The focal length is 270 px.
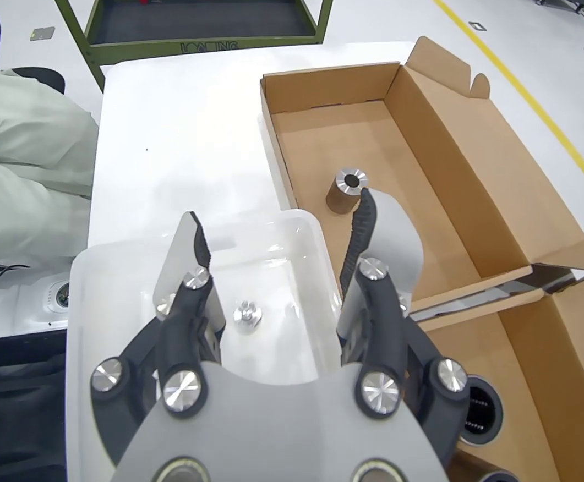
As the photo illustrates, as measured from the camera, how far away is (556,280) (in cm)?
24.8

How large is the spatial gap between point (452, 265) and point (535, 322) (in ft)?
0.32

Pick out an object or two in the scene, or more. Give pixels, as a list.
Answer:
- clear tray (131, 246)

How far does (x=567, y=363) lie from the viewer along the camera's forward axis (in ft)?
0.79

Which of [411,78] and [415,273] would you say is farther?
[411,78]

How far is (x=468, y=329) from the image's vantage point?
29.5 centimetres

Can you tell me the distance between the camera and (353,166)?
361 mm

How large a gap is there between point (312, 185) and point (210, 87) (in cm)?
24.2

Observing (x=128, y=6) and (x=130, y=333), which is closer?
(x=130, y=333)

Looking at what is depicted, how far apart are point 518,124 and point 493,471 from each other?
171.1 centimetres

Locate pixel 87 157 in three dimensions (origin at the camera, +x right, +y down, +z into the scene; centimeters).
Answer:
(-42.1, -17.0, 51.5)

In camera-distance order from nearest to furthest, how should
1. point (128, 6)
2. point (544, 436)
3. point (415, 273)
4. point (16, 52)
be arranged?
point (415, 273)
point (544, 436)
point (128, 6)
point (16, 52)

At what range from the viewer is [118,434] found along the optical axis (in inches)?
2.48

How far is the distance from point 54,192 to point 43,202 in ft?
0.18

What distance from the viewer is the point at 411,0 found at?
165.9 centimetres

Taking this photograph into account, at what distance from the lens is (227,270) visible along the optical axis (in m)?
0.30

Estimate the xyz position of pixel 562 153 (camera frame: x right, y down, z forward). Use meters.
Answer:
(1.428, -0.447, 1.230)

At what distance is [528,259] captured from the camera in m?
0.26
